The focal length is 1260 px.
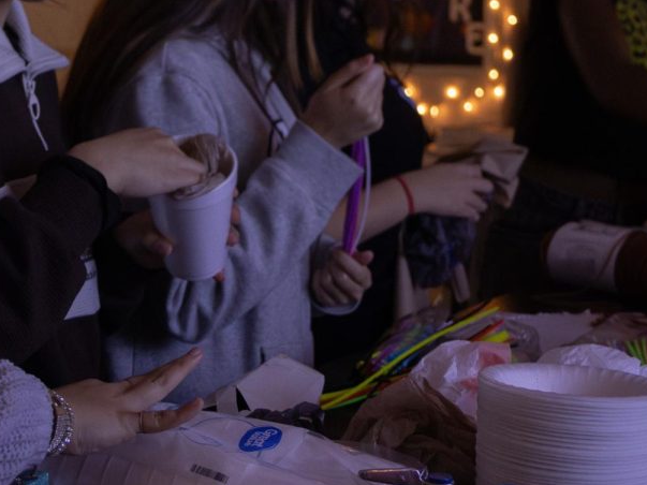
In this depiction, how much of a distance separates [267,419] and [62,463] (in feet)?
0.79

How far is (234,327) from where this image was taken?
1.75 m

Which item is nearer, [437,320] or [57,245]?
[57,245]

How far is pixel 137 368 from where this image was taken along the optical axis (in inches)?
65.4

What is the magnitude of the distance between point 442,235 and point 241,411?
3.36ft

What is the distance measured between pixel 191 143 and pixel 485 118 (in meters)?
2.70

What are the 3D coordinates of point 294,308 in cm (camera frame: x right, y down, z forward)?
(-4, 9, 183)

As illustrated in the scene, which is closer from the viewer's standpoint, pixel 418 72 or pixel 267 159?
pixel 267 159

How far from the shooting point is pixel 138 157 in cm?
131

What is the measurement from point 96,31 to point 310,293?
1.64ft

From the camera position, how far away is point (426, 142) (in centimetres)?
237

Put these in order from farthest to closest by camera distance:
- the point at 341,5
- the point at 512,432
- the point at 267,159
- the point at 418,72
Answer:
the point at 418,72
the point at 341,5
the point at 267,159
the point at 512,432

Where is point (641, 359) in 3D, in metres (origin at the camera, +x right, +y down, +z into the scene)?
(0.35, 0.13, 1.46)

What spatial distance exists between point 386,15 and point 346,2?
512 mm

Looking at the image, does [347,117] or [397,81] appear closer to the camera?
[347,117]

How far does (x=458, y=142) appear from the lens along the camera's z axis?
384 cm

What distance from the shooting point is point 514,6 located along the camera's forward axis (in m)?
3.99

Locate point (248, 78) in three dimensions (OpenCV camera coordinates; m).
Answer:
(-0.11, -0.24, 1.83)

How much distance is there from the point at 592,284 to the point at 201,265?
3.02 feet

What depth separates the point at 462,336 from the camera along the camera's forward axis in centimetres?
143

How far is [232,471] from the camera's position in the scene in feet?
3.03

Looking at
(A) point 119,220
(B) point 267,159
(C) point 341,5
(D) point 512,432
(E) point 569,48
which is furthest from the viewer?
(E) point 569,48

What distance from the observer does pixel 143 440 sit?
0.97m
